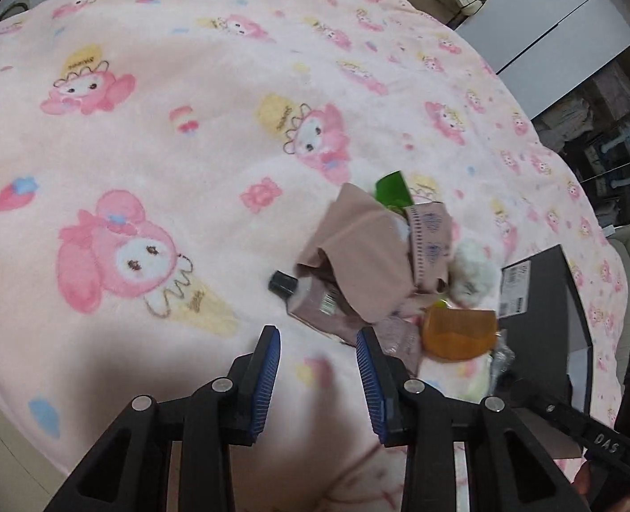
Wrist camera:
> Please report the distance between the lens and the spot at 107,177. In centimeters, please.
It's 13cm away.
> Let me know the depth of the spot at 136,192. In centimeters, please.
The spot at 136,192 sits about 14cm away.
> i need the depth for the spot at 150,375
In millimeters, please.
It's about 89mm away.
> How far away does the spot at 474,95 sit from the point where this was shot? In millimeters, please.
589mm or so.
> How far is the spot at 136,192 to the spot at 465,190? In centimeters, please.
Estimated: 39cm.
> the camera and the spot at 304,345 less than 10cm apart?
No
